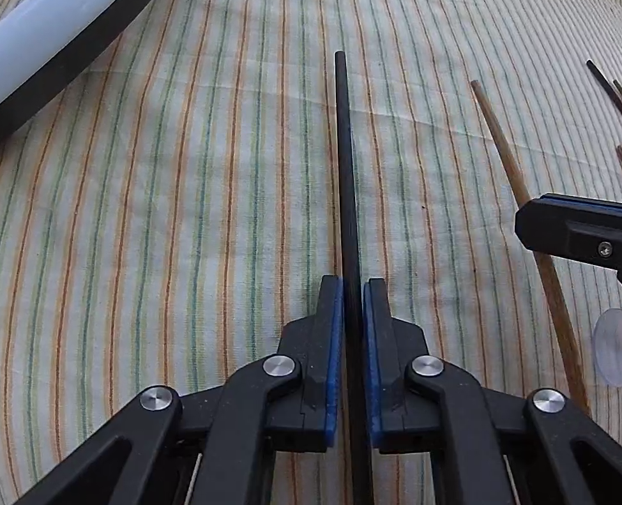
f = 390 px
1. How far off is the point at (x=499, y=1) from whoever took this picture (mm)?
204 mm
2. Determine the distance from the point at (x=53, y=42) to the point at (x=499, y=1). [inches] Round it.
10 in
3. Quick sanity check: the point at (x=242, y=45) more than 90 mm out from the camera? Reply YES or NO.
YES
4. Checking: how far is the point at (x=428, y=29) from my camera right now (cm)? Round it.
18 cm
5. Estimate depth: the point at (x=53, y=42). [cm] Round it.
10 cm
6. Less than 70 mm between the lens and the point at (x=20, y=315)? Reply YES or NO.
NO
